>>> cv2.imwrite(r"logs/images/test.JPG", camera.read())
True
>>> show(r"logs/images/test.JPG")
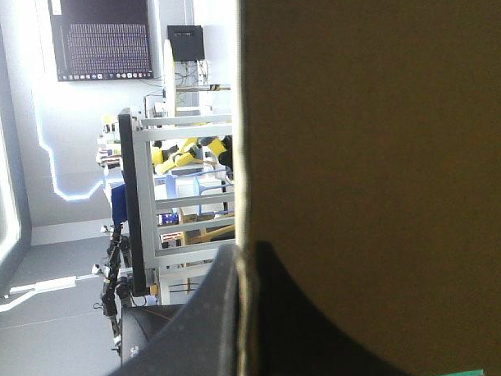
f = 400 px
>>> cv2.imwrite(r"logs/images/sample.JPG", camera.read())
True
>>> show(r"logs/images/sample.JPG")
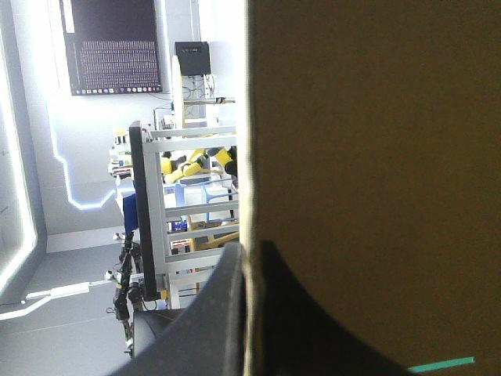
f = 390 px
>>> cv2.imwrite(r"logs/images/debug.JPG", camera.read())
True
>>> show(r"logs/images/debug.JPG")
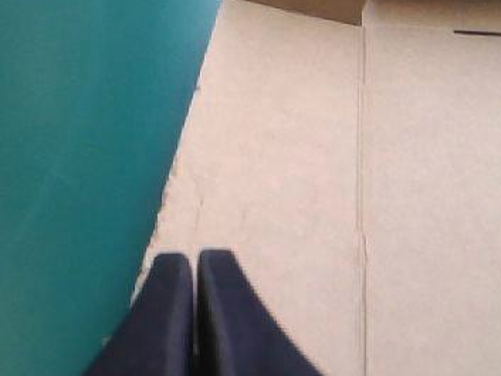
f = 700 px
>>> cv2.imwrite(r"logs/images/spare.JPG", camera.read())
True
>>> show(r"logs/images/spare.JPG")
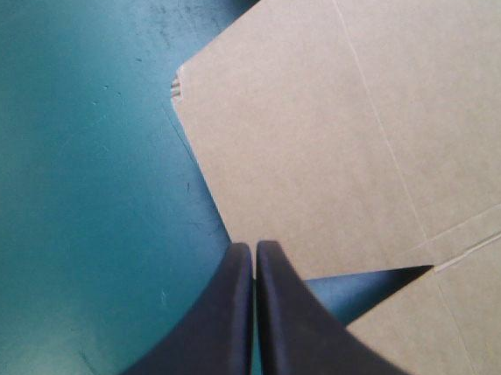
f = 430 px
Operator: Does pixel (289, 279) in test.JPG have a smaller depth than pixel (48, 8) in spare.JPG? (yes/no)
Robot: yes
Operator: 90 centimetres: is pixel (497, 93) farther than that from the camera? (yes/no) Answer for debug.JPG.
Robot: no
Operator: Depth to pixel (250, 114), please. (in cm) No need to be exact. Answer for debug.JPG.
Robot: approx. 42 centimetres
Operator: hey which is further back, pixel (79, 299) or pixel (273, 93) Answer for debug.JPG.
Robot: pixel (273, 93)
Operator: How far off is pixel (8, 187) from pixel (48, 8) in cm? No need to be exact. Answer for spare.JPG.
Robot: approx. 13 centimetres
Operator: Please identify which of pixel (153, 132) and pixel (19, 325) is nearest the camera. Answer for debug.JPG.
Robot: pixel (19, 325)
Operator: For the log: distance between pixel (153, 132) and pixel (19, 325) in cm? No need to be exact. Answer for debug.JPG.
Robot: approx. 14 centimetres
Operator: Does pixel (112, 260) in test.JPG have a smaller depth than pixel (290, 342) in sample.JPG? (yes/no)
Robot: no
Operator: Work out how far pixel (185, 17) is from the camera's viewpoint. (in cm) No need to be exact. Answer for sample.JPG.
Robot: approx. 588 centimetres
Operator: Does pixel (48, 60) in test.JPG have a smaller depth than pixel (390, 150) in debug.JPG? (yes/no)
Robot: no
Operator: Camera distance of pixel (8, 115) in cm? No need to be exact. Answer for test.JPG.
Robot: approx. 528 centimetres
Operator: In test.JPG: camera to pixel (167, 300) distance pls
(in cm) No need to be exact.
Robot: approx. 250 centimetres
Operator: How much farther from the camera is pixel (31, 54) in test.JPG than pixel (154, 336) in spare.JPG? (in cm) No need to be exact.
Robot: 503 centimetres
